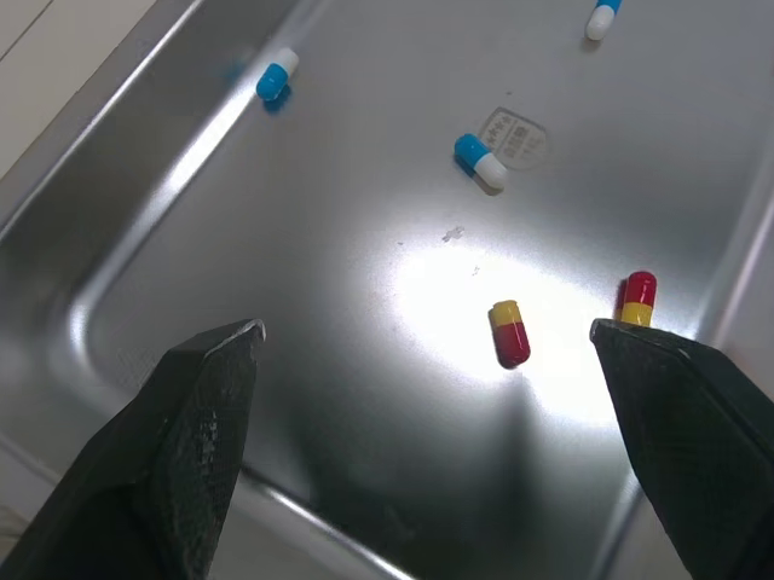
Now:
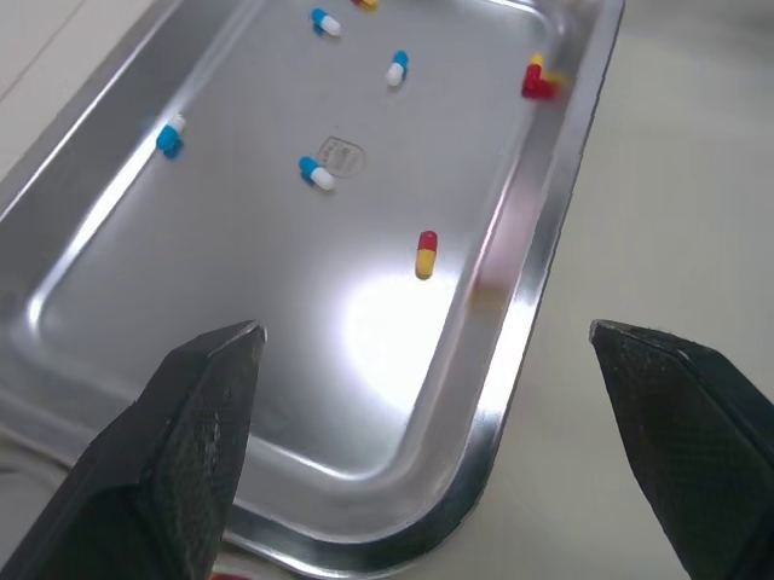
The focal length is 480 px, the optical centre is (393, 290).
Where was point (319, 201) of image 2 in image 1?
[480, 201]
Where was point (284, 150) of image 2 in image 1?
[433, 119]
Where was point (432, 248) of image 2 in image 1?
[647, 301]
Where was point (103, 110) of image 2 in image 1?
[190, 35]
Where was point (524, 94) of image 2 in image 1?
out of view
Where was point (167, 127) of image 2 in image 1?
[273, 66]
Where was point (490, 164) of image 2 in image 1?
[735, 177]
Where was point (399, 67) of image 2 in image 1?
[610, 11]
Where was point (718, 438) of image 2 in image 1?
on the gripper
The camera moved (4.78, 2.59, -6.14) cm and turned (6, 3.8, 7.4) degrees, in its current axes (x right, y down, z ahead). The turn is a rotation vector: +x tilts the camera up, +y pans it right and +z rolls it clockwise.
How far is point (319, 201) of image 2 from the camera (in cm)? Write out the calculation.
Same point in image 1: (480, 201)
Lens distortion: small
Without the rotation = (480, 201) rotated by (-6, -3.8, -7.4) degrees = (438, 244)
Shift in x = 438 − 319 = 119 px
Pixels from centre = 438 − 393 = 45 px
Depth = (focal length × move right − pixels from centre × move ahead) ÷ shift = (480 × 4.78 − 45 × (-6.14)) ÷ 119 = (2294.4 − (-276.3)) ÷ 119 = 2570.7 ÷ 119 = 21.6 cm
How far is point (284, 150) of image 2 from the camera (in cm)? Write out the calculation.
Same point in image 1: (433, 119)
Lens distortion: small
Without the rotation = (433, 119) rotated by (-6, -3.8, -7.4) degrees = (382, 172)
Shift in x = 382 − 284 = 98 px
Pixels from centre = 382 − 393 = -11 px
Depth = (focal length × move right − pixels from centre × move ahead) ÷ shift = (480 × 4.78 − (-11) × (-6.14)) ÷ 98 = (2294.4 − 67.54) ÷ 98 = 2226.86 ÷ 98 = 22.7 cm
